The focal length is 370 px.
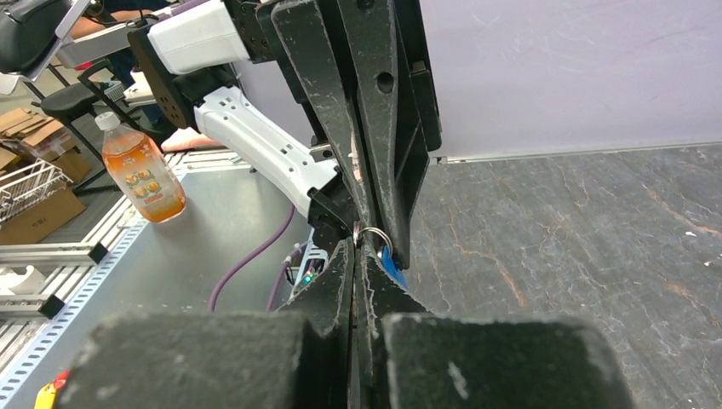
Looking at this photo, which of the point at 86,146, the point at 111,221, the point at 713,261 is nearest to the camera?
the point at 713,261

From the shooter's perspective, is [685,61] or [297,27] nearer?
[297,27]

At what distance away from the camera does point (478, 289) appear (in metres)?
0.459

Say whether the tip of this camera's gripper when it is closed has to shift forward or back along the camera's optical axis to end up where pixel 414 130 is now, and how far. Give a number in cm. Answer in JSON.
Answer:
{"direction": "forward", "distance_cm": 4.0}

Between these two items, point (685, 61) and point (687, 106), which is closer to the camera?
point (685, 61)

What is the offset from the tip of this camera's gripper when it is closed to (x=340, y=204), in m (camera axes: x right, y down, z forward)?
(-0.019, -0.018, 0.262)

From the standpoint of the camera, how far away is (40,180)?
2110 mm

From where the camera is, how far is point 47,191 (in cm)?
212.1

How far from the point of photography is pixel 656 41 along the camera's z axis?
0.552m

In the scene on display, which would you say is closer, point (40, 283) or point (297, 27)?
point (297, 27)

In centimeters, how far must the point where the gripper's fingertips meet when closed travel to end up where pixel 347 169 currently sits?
3.6

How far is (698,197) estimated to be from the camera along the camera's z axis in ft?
1.634

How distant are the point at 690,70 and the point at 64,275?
107.6cm

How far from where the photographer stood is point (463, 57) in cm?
61.0

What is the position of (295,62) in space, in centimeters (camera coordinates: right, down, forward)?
(-2.8, -6.2, 16.0)

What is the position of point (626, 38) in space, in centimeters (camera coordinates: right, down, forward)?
(40.7, -25.4, 55.6)

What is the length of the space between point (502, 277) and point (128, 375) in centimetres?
48.4

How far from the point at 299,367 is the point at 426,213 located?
21.81 inches

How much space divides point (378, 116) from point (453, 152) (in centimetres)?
61.4

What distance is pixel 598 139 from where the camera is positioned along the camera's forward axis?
676mm

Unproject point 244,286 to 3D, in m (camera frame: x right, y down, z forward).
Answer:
(-0.166, 0.117, 0.532)

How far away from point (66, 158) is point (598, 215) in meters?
2.861

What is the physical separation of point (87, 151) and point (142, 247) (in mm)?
2472

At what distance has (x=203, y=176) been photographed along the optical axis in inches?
30.57

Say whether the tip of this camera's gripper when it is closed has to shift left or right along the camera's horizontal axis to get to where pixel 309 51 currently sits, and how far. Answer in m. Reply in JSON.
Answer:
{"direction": "left", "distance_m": 0.020}

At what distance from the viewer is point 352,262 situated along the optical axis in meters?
0.116

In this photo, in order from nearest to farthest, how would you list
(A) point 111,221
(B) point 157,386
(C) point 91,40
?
(B) point 157,386 → (C) point 91,40 → (A) point 111,221
